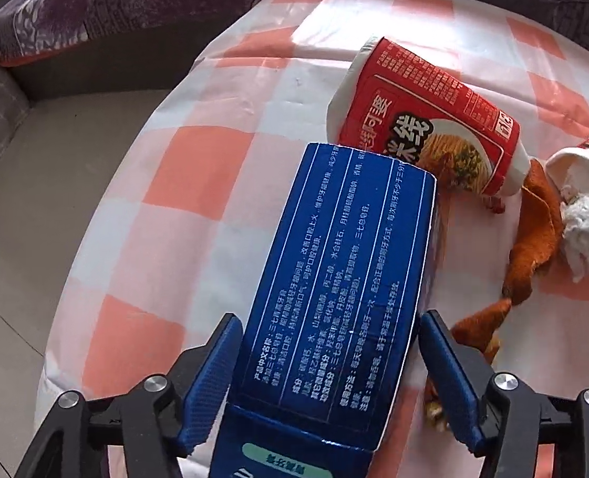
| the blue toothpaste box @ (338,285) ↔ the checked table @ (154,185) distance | 13 cm |
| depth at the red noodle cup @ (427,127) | 13 cm |
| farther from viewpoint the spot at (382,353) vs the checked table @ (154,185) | the checked table @ (154,185) |
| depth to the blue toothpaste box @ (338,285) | 11 cm |
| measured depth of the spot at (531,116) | 15 cm |
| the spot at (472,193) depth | 15 cm |
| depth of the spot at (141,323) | 15 cm |
